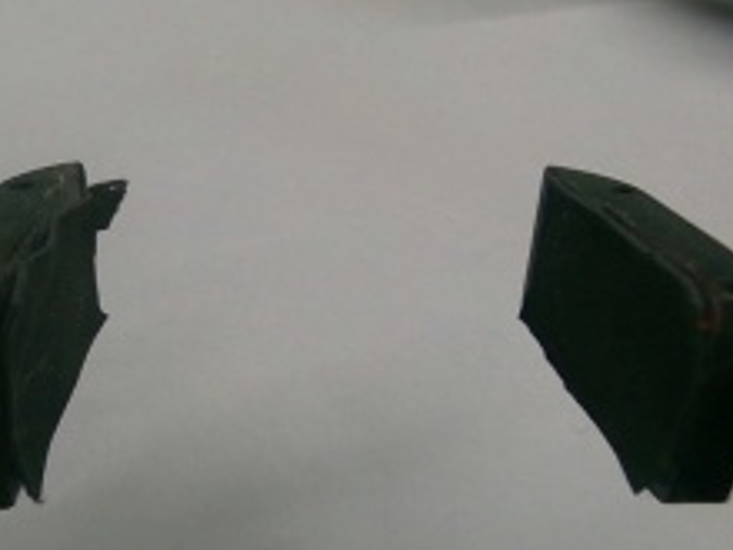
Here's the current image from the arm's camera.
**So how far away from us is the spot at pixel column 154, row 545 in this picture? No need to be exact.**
Its depth is about 13 cm.

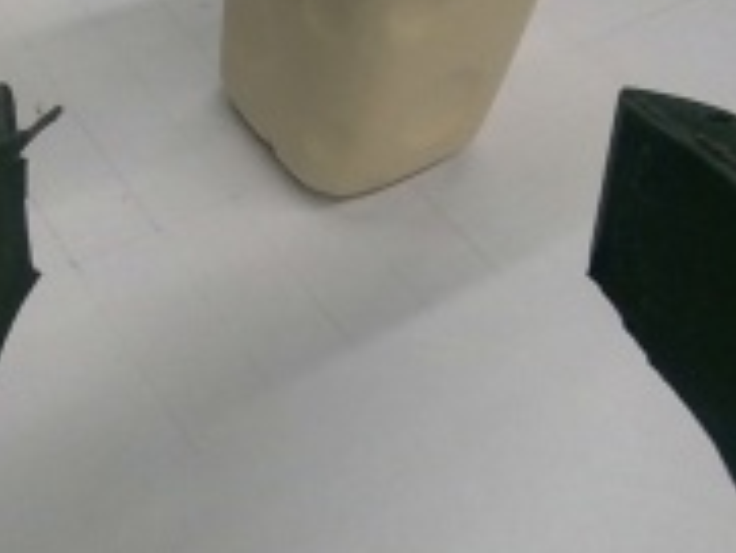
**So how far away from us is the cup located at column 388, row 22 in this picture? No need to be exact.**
Its depth is about 24 cm.

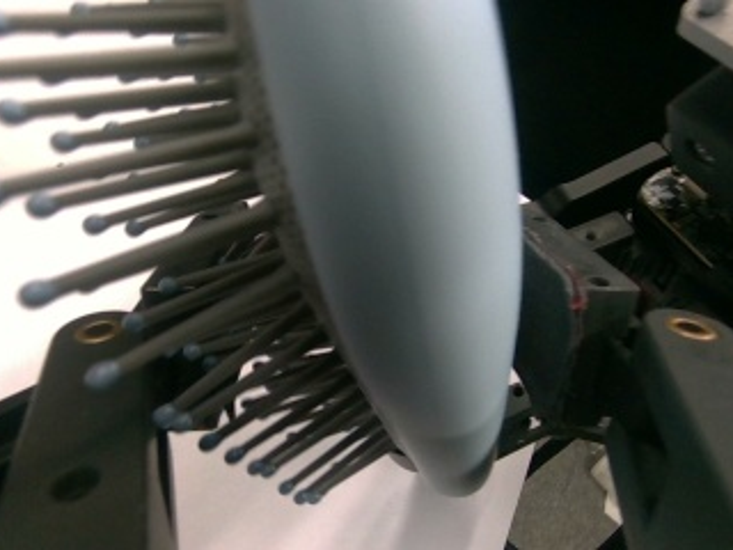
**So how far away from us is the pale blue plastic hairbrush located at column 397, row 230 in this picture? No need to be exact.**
Its depth is about 5 cm.

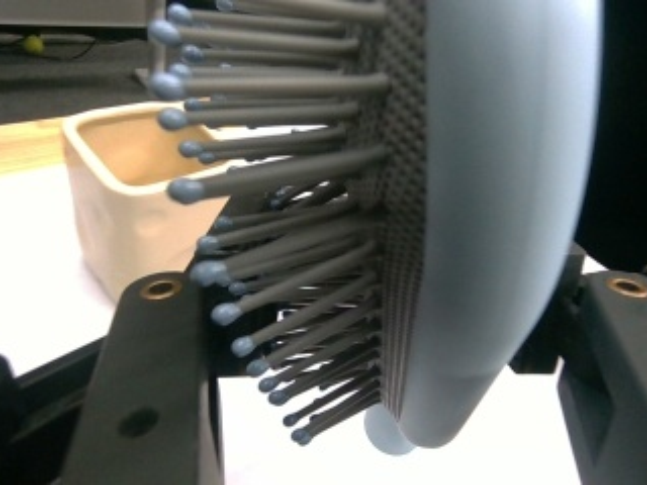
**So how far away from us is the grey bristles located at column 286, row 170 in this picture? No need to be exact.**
Its depth is about 6 cm.

